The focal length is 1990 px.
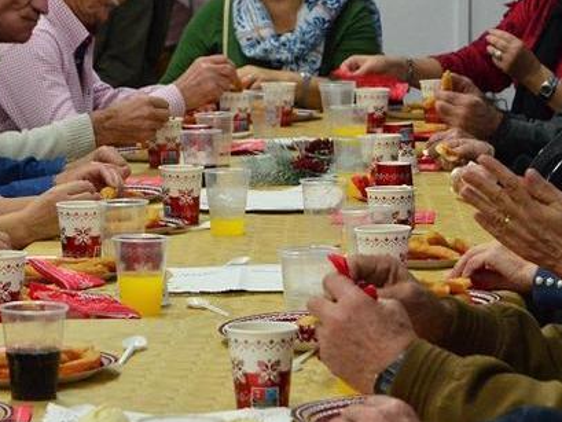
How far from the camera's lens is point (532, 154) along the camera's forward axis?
570cm

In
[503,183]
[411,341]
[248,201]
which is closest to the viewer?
[411,341]

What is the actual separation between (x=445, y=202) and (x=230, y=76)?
5.30ft

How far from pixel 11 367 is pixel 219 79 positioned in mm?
3424

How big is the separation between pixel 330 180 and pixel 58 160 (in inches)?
47.1

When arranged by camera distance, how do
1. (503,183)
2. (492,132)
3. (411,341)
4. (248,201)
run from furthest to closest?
(492,132), (248,201), (503,183), (411,341)

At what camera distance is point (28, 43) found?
584cm

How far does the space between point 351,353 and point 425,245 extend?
1.21 m

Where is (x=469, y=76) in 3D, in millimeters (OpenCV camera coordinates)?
(665, -477, 7085)

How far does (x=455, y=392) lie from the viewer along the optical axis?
8.33ft

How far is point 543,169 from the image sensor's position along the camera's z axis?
4911 mm

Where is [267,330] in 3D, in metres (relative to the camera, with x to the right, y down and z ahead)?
(-0.02, 0.15, 2.47)

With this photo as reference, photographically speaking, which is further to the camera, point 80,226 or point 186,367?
point 80,226

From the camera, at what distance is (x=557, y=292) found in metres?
3.62

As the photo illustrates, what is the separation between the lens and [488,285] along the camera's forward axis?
3607 mm

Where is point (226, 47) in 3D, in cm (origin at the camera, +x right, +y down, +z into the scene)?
(-19, -57, 698)

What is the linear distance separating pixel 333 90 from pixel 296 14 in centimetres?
139

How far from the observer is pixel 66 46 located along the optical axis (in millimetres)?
5979

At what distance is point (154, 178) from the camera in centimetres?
490

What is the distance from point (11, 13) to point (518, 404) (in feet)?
10.6

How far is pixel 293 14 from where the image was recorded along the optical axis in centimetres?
699

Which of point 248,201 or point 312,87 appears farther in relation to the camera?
point 312,87

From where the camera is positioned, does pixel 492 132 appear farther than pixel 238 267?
Yes
